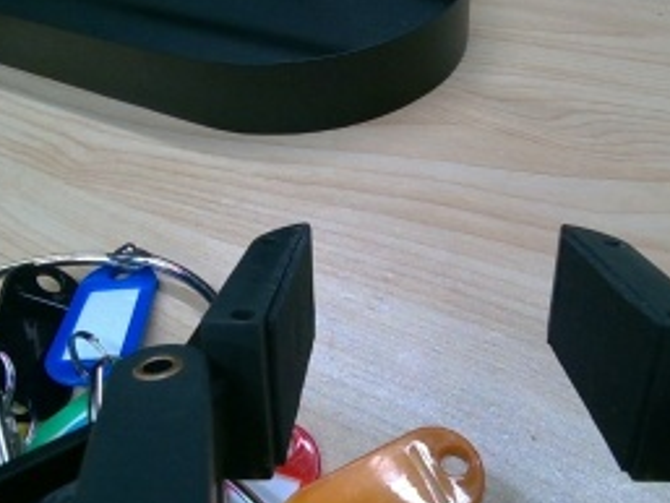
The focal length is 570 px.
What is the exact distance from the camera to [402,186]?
19.2 centimetres

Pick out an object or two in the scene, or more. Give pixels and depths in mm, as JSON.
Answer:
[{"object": "orange tag", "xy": [381, 493], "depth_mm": 120}]

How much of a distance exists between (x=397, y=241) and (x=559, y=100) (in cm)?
9.8

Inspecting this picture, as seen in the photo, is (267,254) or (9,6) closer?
(267,254)

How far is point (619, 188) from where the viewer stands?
0.180m

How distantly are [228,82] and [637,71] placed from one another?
165 mm

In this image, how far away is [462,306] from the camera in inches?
6.15

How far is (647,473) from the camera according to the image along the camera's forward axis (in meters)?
0.074

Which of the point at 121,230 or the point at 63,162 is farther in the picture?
the point at 63,162

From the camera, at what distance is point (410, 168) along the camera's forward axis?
0.650ft

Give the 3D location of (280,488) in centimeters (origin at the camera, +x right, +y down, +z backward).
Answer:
(-1.2, 5.2, -12.5)

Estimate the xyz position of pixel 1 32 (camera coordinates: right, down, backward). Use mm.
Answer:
(-142, -94, -255)

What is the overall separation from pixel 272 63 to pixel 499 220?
0.093m

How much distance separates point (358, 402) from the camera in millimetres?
141

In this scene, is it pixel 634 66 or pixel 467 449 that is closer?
pixel 467 449

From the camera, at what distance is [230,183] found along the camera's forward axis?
0.663 feet

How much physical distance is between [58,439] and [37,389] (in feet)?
0.270

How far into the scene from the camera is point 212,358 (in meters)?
0.074
